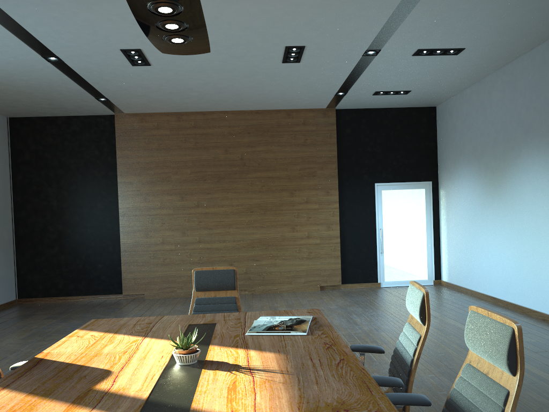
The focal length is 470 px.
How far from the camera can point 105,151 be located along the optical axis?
954cm

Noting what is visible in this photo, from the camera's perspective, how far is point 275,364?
2405 millimetres

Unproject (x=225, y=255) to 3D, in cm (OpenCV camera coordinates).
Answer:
(-98, 55, 961)

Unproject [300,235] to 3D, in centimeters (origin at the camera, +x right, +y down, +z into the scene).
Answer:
(53, 15, 968)

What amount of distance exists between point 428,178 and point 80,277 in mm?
7401

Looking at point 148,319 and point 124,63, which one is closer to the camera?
point 148,319

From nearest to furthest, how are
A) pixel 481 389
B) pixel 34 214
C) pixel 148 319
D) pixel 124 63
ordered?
pixel 481 389 < pixel 148 319 < pixel 124 63 < pixel 34 214

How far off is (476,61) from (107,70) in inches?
210

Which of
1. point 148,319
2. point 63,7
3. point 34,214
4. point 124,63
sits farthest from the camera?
point 34,214

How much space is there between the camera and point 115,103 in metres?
8.62

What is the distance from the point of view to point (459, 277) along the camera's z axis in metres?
9.10

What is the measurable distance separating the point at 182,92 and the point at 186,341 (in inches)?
251

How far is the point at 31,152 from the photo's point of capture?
31.0 feet

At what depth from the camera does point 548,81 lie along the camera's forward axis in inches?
244

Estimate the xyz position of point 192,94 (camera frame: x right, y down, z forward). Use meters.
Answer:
(-1.42, -2.31, 8.23)

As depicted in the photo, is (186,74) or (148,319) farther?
(186,74)

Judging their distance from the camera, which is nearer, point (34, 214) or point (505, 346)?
point (505, 346)

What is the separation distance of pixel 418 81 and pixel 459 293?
3901 mm

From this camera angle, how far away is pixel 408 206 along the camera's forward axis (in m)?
9.91

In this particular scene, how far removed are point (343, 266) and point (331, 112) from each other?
316 cm

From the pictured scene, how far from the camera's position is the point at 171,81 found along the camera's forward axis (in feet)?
24.4

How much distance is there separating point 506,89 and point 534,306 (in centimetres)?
326

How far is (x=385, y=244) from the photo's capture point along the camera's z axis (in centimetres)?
991
